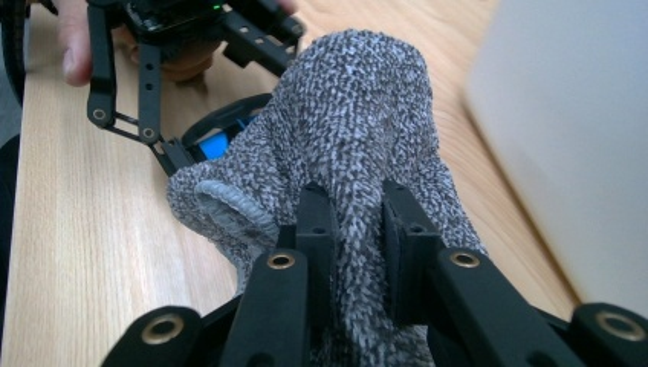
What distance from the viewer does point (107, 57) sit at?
0.529 feet

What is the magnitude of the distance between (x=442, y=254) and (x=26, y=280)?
0.208 metres

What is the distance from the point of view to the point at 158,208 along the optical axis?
0.645ft

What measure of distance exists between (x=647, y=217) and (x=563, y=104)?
0.204 feet

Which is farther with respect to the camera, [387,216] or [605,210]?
[605,210]

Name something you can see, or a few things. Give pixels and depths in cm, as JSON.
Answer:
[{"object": "grey sock", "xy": [344, 138], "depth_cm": 10.0}]

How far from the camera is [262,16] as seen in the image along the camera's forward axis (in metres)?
0.195

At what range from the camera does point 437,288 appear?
0.068 meters

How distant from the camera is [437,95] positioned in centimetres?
25.9

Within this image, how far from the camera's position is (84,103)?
0.242 m

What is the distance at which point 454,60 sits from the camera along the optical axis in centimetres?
28.4

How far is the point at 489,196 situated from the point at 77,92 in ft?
0.991

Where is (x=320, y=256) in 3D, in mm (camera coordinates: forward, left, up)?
(73, 1, -16)

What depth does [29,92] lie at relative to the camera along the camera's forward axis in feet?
0.805

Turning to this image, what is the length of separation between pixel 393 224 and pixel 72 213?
0.655 ft

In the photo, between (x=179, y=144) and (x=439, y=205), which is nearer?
(x=439, y=205)

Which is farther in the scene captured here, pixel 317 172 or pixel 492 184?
pixel 492 184

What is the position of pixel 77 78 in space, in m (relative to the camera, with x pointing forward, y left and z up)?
(0.175, 0.131, 0.056)
